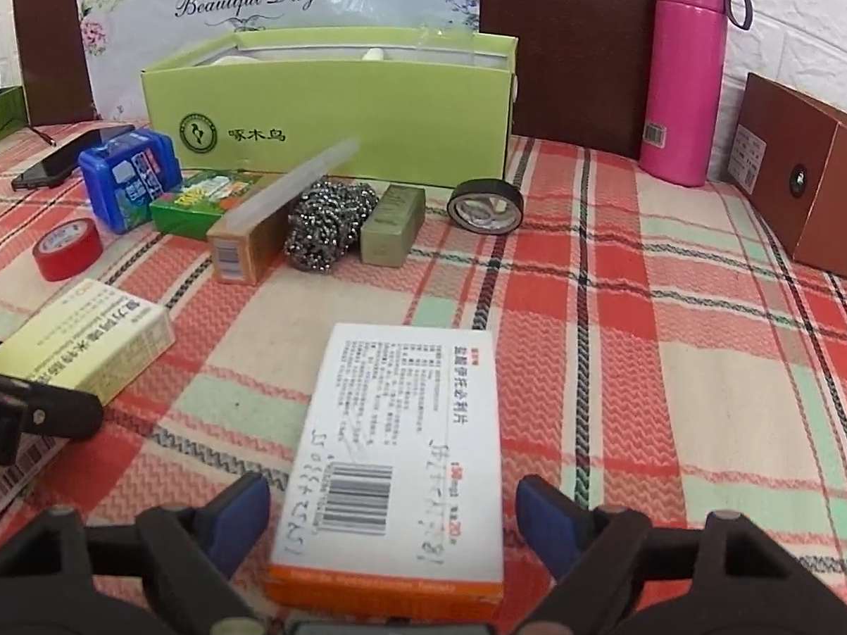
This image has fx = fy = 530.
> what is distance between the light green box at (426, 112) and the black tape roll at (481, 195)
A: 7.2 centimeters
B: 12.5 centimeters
A
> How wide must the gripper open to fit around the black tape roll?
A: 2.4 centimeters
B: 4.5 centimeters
B
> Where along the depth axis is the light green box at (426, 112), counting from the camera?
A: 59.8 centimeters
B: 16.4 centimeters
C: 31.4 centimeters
C
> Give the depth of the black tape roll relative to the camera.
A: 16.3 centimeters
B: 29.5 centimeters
B
